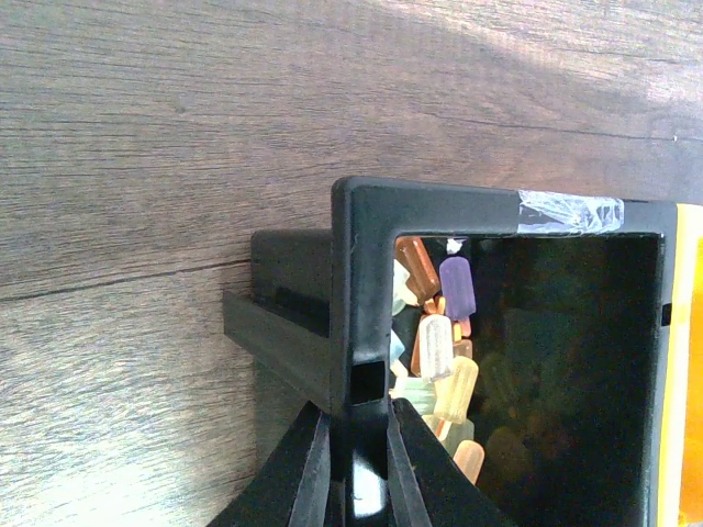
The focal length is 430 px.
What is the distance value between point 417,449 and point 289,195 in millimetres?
102

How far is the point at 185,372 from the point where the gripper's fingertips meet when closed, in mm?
67

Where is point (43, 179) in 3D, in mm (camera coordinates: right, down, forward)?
(-82, -23, 111)

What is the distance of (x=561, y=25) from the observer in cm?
22.1

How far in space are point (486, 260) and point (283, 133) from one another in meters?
0.10

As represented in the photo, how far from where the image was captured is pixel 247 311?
0.396ft

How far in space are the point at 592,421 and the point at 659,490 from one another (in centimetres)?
2.7

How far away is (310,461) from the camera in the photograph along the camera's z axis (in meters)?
0.07

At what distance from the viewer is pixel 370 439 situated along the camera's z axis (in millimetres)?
77

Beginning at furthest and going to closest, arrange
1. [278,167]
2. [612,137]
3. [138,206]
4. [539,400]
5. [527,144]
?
[612,137]
[527,144]
[539,400]
[278,167]
[138,206]

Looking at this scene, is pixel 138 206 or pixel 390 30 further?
pixel 390 30

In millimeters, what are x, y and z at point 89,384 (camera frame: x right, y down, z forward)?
(-75, 33, 120)

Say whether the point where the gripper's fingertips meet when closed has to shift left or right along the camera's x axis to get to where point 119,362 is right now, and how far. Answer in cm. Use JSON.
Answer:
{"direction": "left", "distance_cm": 6.9}

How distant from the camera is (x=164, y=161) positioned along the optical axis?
126mm

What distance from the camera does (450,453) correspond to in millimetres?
182

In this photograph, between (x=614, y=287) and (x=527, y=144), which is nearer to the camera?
(x=614, y=287)

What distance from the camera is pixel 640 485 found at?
0.14 meters

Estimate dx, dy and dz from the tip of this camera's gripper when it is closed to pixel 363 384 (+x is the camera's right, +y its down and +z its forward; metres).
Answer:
(0.001, -0.014, -0.021)

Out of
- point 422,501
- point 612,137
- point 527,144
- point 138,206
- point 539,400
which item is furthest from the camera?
point 612,137

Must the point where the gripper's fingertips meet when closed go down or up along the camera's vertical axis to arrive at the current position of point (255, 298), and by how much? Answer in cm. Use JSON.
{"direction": "up", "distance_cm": 2.5}

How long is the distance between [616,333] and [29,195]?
178mm

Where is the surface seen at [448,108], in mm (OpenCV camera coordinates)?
(40, -68, 184)

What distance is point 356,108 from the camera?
160mm

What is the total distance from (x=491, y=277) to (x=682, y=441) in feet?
0.28

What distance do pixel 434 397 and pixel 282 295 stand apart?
9.2 centimetres

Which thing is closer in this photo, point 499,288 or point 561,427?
point 561,427

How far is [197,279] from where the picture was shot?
0.13 metres
